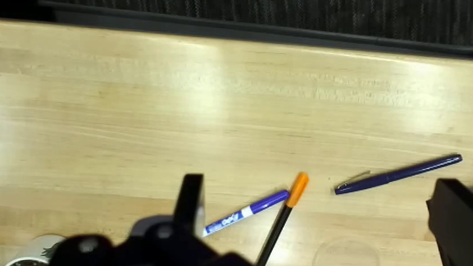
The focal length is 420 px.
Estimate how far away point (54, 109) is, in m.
0.450
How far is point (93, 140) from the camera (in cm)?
45.9
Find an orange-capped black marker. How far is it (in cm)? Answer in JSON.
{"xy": [302, 179], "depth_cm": 46.2}
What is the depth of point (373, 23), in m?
1.319
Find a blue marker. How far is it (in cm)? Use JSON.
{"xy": [279, 196], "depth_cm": 46.6}
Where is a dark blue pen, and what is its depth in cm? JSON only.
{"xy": [380, 179], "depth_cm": 45.9}
